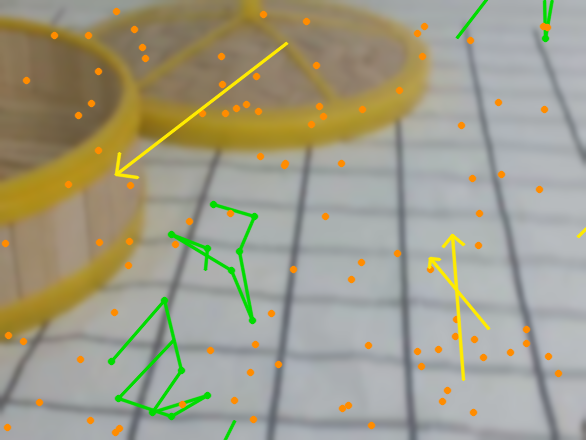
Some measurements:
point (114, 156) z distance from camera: 42.7 cm.
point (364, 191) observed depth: 52.3 cm.
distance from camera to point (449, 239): 48.4 cm.
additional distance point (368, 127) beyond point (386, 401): 20.5 cm.
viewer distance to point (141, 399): 37.9 cm.
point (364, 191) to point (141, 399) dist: 18.8 cm.
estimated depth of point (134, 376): 39.1 cm.
